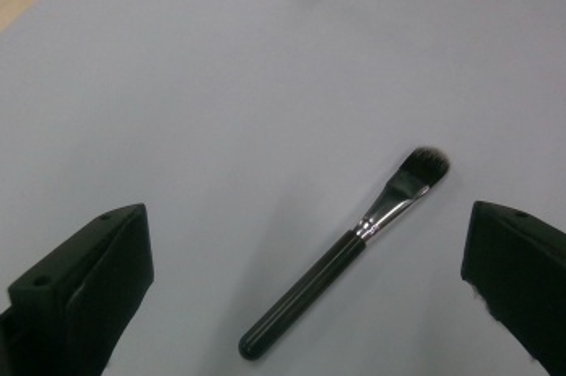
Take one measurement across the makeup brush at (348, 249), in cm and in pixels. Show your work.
Real span ≈ 14.1 cm
Endpoints: (248, 359), (439, 151)
Apparent span = √((439 − 248)² + (359 − 151)²) = 282 px
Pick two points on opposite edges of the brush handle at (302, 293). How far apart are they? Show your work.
Real span ≈ 7.6 cm
Endpoints: (242, 356), (359, 236)
Apparent span = √((359 − 242)² + (356 − 236)²) = 168 px
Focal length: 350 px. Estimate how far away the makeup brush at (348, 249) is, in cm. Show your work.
Depth = focal length × real span ÷ apparent span = 350 × 14.1 ÷ 282 = 17.5 cm
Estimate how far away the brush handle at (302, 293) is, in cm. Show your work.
Depth = focal length × real span ÷ apparent span = 350 × 7.6 ÷ 168 = 15.8 cm
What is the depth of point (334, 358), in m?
0.157
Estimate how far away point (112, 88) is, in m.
0.218
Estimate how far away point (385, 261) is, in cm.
17.2
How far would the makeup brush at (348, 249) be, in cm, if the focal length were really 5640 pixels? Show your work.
Depth = focal length × real span ÷ apparent span = 5640 × 14.1 ÷ 282 = 282.0 cm
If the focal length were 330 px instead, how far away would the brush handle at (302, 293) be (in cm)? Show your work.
Depth = focal length × real span ÷ apparent span = 330 × 7.6 ÷ 168 = 14.9 cm
